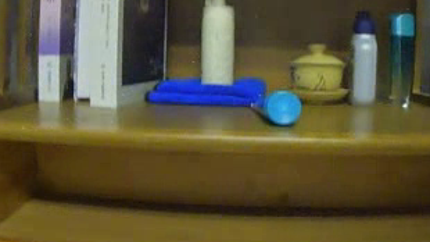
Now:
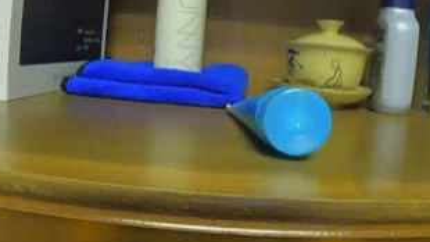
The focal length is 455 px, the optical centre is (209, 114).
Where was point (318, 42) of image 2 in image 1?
[308, 61]
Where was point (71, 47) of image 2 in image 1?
[147, 72]
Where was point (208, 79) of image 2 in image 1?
[239, 89]
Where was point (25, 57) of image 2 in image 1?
[124, 81]
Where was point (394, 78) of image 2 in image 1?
[362, 82]
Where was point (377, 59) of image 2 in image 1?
[350, 70]
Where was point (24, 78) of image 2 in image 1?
[124, 94]
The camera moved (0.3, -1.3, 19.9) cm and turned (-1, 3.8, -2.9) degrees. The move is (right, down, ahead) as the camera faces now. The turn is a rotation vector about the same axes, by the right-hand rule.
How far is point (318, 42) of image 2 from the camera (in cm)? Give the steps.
Same point in image 1: (308, 61)
Lens distortion: too large to triangulate
Estimated depth ≈ 35.5 cm
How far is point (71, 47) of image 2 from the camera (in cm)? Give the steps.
Same point in image 1: (147, 72)
Lens distortion: too large to triangulate
Estimated depth ≈ 35.9 cm
